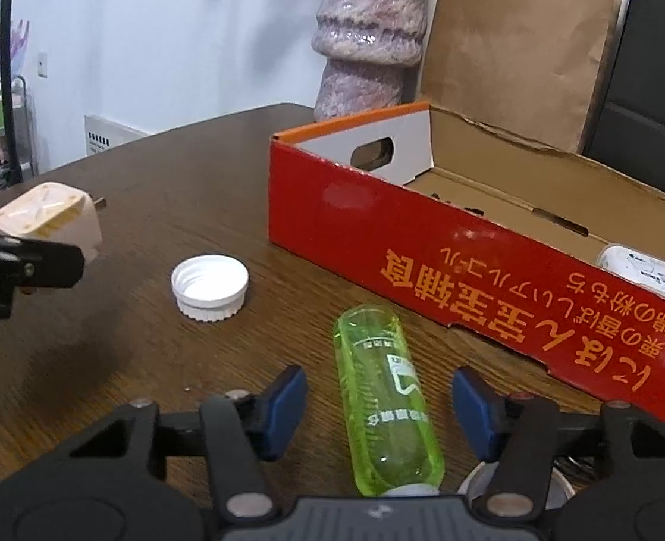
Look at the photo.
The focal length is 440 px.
the open red cardboard box at (500, 270) depth from viewpoint (centimetres): 20
nearer to lens (the spot at pixel (167, 302) / the spot at pixel (43, 90)): spot at pixel (167, 302)
deeper object, the spot at pixel (362, 457) vs the spot at pixel (329, 68): spot at pixel (329, 68)
the spot at pixel (491, 43) vs the spot at pixel (132, 7) closest: spot at pixel (491, 43)
lens-to-spot at pixel (394, 32) distance (centimetres): 44
